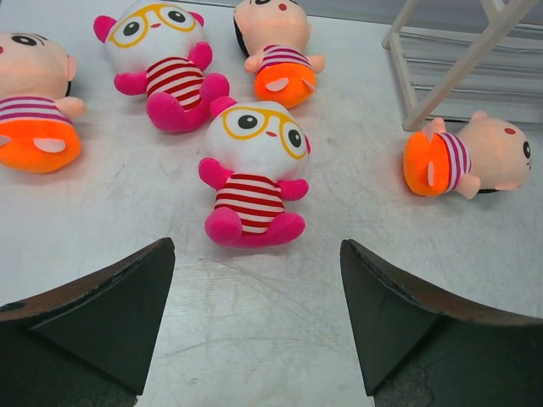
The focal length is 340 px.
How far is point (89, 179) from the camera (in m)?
0.409
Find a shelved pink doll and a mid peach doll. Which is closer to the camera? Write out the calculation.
Shelved pink doll: at (159, 51), depth ≈ 41.2 cm
Mid peach doll: at (40, 143), depth ≈ 35.3 cm
Depths: 35.3 < 41.2
Answer: mid peach doll
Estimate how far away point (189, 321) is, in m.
0.369
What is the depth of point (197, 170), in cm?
43.7
